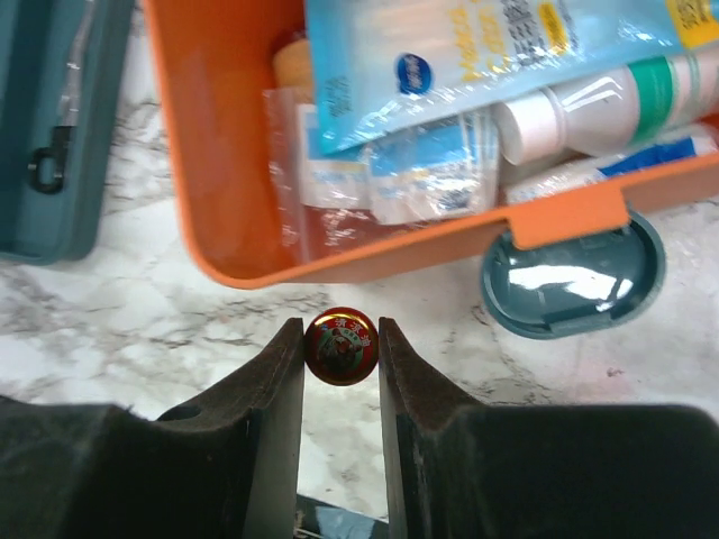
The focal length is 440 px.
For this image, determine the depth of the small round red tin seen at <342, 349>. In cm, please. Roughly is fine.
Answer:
about 15 cm
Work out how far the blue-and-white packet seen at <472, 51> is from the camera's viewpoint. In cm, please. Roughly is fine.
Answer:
about 18 cm
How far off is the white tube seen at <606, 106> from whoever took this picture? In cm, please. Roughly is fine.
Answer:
about 17 cm
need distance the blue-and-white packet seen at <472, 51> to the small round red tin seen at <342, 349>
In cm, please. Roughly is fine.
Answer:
about 13 cm
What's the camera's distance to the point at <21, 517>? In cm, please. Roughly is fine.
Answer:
about 3 cm
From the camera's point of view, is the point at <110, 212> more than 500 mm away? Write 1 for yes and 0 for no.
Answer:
0
